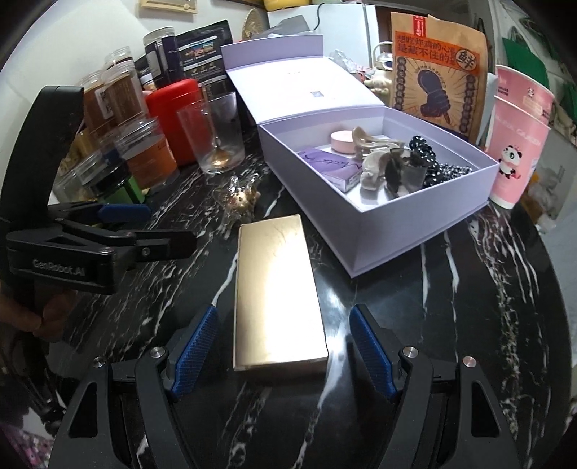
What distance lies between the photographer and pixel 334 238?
16.5cm

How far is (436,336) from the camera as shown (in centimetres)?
11.4

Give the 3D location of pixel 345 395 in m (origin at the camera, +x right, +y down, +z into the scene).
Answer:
(0.035, 0.086, 0.104)

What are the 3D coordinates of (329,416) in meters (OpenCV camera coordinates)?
(0.025, 0.095, 0.097)

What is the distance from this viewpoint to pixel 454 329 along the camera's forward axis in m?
0.11

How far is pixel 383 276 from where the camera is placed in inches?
6.08

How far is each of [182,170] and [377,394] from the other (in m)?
0.40

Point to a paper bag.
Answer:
[436,72]

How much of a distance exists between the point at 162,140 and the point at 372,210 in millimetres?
320

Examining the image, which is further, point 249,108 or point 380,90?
point 380,90

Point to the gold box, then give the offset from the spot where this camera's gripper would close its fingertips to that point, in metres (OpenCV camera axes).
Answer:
(275,292), offset (-0.006, -0.012, -0.014)

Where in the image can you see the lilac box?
(414, 224)

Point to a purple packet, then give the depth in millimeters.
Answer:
(329,167), 232 millimeters

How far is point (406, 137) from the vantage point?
0.924ft

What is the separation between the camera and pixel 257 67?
0.33m

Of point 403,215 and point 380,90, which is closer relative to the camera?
point 403,215

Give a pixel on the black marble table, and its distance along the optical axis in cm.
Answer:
(468, 306), 12.0 cm

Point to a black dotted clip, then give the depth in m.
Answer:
(432, 163), 0.188 m

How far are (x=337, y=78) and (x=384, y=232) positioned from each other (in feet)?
1.14

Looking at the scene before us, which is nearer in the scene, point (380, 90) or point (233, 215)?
point (233, 215)

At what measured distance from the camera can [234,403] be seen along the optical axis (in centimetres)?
10.8

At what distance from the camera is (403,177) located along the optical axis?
0.18 meters

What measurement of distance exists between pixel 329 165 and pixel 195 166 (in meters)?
0.23
